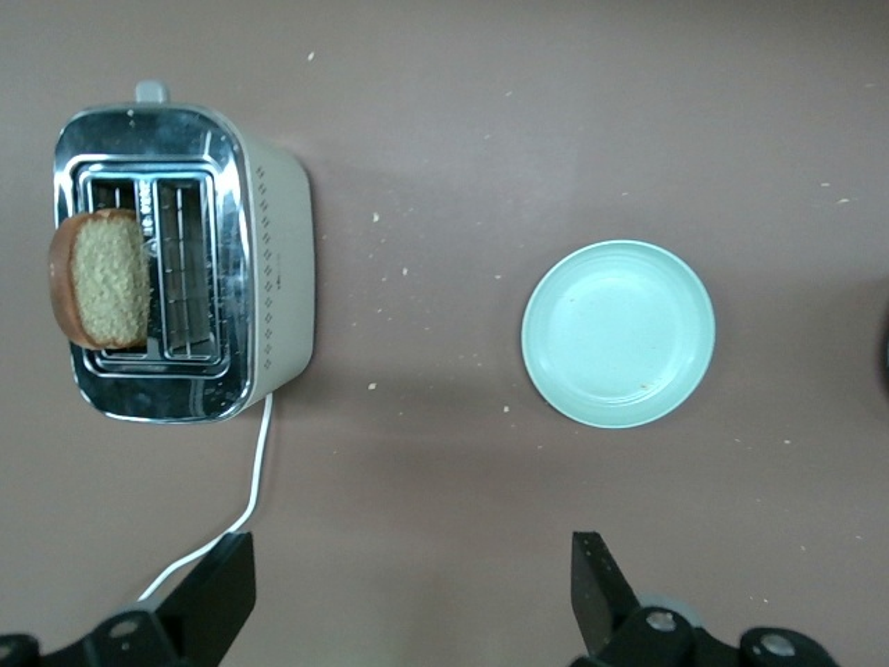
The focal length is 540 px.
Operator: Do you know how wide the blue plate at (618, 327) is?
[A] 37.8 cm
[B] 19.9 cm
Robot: B
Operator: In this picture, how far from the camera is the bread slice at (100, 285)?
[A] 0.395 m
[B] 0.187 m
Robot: A
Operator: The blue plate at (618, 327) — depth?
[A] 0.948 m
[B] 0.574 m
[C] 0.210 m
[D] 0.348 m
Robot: B
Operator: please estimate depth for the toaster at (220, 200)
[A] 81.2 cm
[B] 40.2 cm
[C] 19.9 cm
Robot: B
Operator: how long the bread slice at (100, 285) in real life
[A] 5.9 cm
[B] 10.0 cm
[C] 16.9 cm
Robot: B
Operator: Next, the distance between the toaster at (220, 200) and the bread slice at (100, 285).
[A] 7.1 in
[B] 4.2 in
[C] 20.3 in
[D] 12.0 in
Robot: B
